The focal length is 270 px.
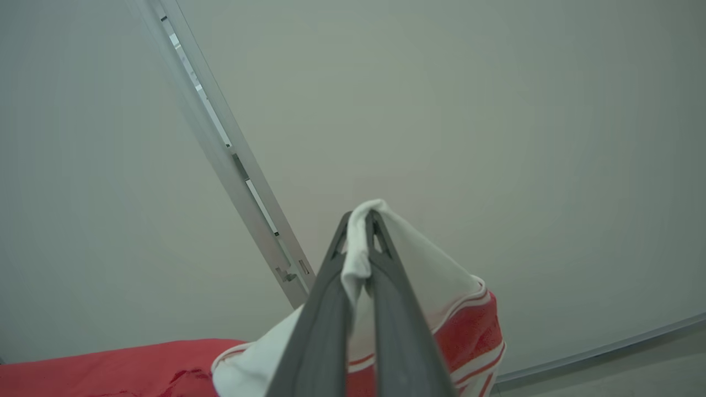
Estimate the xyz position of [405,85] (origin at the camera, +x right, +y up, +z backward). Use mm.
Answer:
(88, 188, -452)

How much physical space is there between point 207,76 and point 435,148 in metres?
0.428

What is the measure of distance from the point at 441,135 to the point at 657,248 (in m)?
0.443

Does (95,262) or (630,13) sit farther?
(95,262)

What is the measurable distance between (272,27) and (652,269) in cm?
80.3

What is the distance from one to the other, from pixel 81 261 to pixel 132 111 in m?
0.391

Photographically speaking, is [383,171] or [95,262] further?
[95,262]

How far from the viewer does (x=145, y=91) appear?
1.664 ft

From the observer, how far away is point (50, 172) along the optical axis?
56.7 cm

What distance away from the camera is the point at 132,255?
0.591m

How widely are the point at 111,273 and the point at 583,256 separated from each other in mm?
987

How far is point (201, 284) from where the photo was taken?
58.6 centimetres

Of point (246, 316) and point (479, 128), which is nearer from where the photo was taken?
point (479, 128)

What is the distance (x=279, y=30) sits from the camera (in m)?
0.453

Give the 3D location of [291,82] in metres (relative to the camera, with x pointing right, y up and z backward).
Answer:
(-0.106, 0.202, -0.472)

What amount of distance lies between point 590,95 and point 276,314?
2.315ft

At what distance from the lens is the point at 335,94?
0.467 m

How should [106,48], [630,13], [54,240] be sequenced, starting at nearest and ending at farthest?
[630,13] < [106,48] < [54,240]

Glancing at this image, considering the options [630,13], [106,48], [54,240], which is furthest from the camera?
[54,240]

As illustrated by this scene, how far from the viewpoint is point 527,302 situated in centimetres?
50.9

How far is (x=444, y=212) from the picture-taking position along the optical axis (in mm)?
491

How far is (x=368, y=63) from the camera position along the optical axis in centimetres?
45.0

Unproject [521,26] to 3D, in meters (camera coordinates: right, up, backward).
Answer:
(0.265, 0.270, -0.414)
